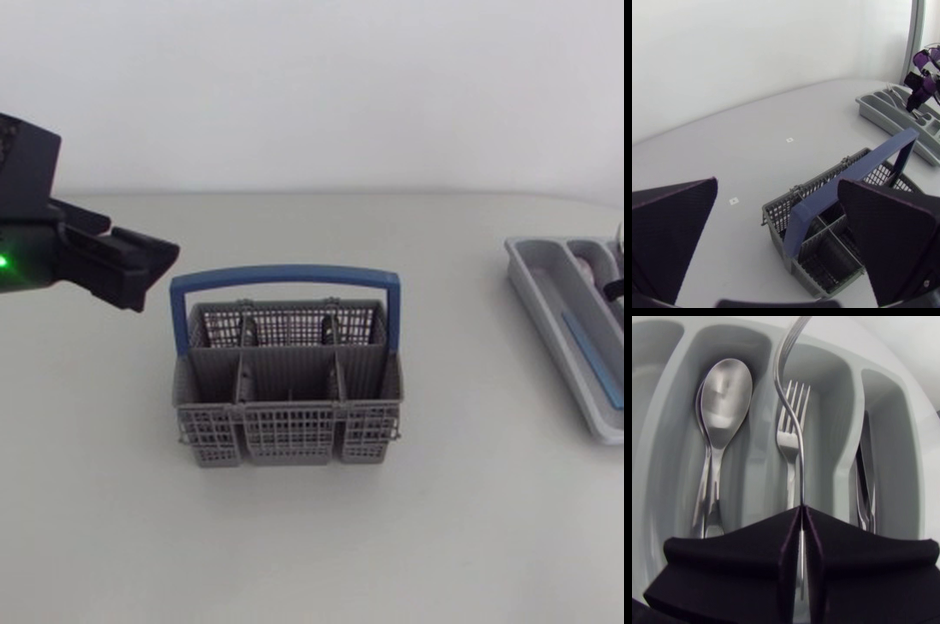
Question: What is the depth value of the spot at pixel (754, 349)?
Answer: about 12.2 cm

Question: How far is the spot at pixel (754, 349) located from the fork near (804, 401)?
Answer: about 6.4 cm

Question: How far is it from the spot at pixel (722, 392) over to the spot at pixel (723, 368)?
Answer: about 2.0 cm

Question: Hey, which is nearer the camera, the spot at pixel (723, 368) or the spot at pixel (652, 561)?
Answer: the spot at pixel (652, 561)

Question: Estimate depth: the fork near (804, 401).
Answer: about 16.3 cm

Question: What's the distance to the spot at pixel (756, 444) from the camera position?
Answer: about 12.1 cm

